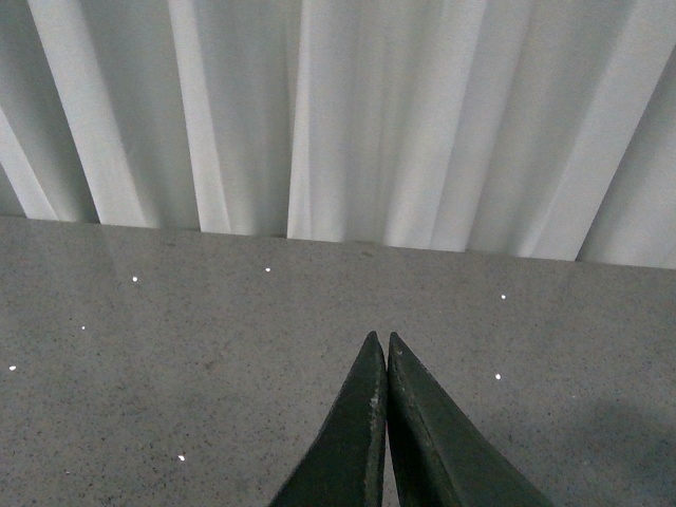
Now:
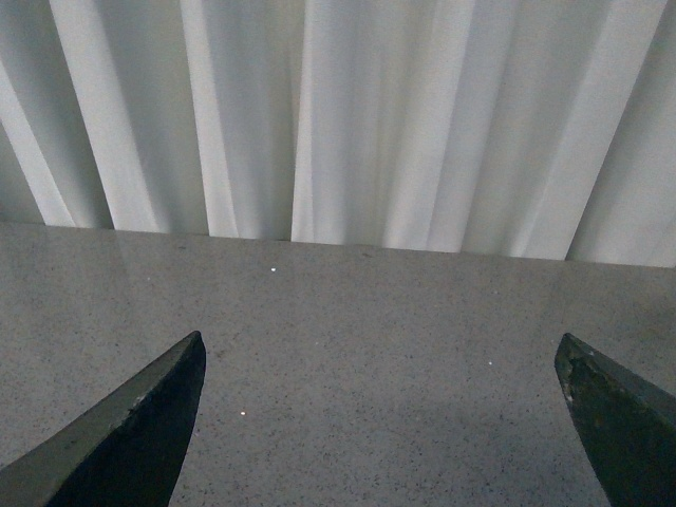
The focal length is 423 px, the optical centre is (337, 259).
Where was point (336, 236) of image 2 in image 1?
[335, 232]
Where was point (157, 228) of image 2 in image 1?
[146, 223]
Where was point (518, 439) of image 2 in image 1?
[528, 465]
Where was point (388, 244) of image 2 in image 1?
[389, 242]
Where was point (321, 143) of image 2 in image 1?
[319, 135]
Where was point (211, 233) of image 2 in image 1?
[203, 229]
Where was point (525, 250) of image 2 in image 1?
[534, 250]
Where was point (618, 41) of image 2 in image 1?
[646, 27]
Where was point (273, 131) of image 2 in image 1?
[267, 121]
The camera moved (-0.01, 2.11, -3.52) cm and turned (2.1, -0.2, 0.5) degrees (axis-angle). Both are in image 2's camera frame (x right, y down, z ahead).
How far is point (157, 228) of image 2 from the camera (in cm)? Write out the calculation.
In image 1: (146, 223)
Lens distortion: small
Without the rotation = (146, 223) rotated by (-2.1, 0.2, -0.5) degrees = (148, 240)
Parallax in y = 240 - 228 = 12 px
Pixels from centre = 240 - 259 = -19 px
Depth = (focal length * move down - pixels from centre * move ahead) / parallax = (423 * 2.11 - (-19) * (-3.52)) / 12 = (892.53 - 66.88) / 12 = 825.65 / 12 = 68.8 cm
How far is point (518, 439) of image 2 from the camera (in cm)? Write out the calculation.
In image 1: (528, 465)
Lens distortion: small
Without the rotation = (528, 465) rotated by (-2.1, 0.2, -0.5) degrees = (535, 483)
Parallax in y = 483 - 439 = 44 px
Pixels from centre = 483 - 259 = 224 px
Depth = (focal length * move down - pixels from centre * move ahead) / parallax = (423 * 2.11 - 224 * (-3.52)) / 44 = (892.53 - (-788.48)) / 44 = 1681.01 / 44 = 38.2 cm
